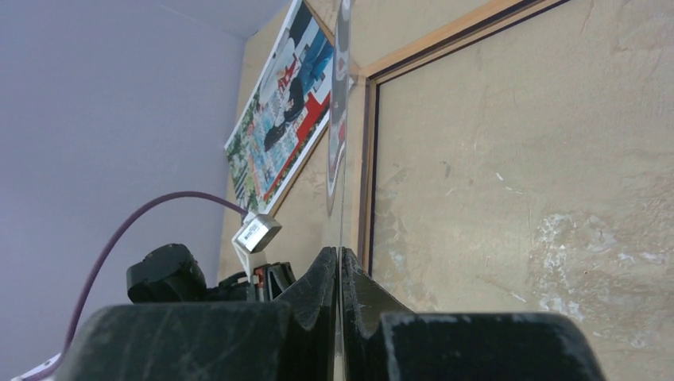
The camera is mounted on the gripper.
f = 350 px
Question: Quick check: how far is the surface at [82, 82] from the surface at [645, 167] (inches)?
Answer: 34.0in

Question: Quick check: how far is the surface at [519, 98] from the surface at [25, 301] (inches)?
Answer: 33.1in

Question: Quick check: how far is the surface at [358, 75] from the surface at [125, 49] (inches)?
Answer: 22.2in

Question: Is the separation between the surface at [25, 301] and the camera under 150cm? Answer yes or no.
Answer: yes

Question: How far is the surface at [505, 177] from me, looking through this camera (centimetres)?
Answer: 28.9cm

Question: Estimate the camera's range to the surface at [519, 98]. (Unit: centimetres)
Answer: 28.7cm

